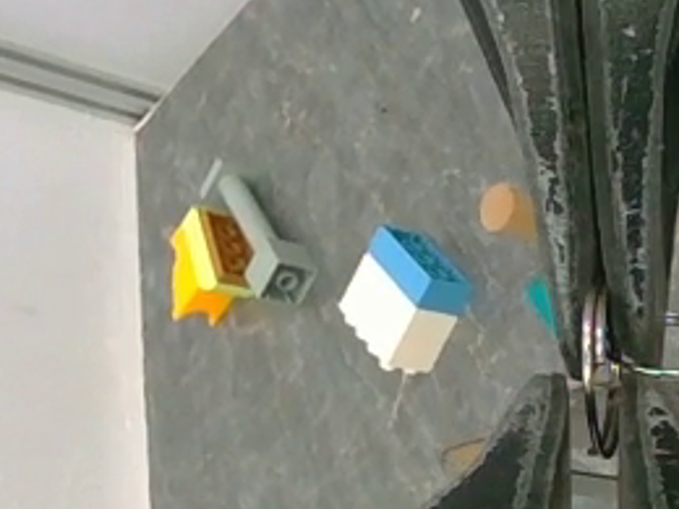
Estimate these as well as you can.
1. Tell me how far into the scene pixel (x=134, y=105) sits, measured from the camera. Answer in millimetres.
~1073 mm
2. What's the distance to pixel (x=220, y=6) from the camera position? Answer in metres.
~0.993 m
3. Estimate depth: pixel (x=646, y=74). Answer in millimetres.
~129 mm
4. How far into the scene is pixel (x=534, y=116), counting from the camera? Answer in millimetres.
~132 mm
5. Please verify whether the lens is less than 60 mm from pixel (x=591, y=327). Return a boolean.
false
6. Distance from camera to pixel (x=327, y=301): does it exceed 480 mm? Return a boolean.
true
